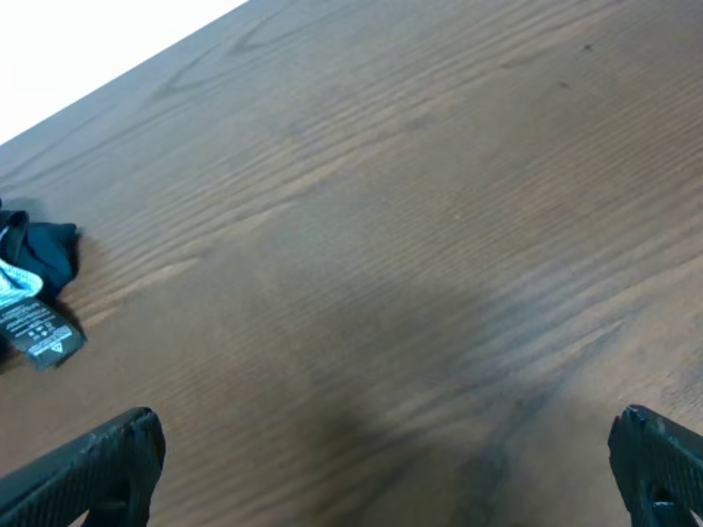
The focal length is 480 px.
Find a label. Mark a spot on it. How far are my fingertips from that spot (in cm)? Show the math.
Where the fingertips would meet: at (384, 432), depth ≈ 9.5 cm
Label: at (41, 334), depth ≈ 28.7 cm
Ahead = object depth - fingertip depth = 28.7 - 9.5 = 19.2 cm
Right of the fingertips ≈ -21.1 cm
Down from the fingertips ≈ 0.9 cm
Straight-line distance = sqrt(ahead^2 + right^2 + down^2) = sqrt(19.2^2 + (-21.1)^2 + 0.9^2) = 28.5 cm
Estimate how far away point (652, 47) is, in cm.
29.2
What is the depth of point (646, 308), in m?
0.204
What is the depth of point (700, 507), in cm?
7.1
